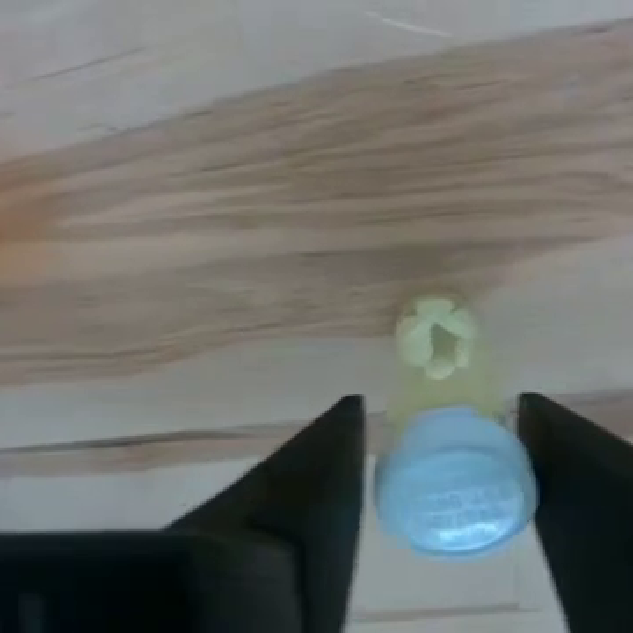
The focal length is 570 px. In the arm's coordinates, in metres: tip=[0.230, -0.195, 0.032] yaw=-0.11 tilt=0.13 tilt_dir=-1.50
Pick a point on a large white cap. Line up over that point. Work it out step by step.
Large white cap: at (456, 482)
Going straight down, the gripper lands at: (441, 421)
Error right in the image: about -0.001 m
Error up in the image: about 0.006 m, ignoring height (the point only appears below the landing spot because of the viewpoint)
Image right, in the arm's axes = (cos(yaw), sin(yaw)) = (cos(-0.11), sin(-0.11)) = (0.994, -0.110)
Image up, in the arm's axes = (-sin(yaw), cos(yaw)) = (0.110, 0.994)
Move = error right * image right + error up * image up = -0.001 * (0.994, -0.110) + 0.006 * (0.110, 0.994) = (0.000, 0.006) m
New position = tip + move = (0.230, -0.195) + (0.000, 0.006) = (0.230, -0.189) m
Length of the move = sqrt(0.000^2 + 0.006^2) = 0.006 m
Already lined up (within 0.02 m)? 0.006 < 0.02, so yes
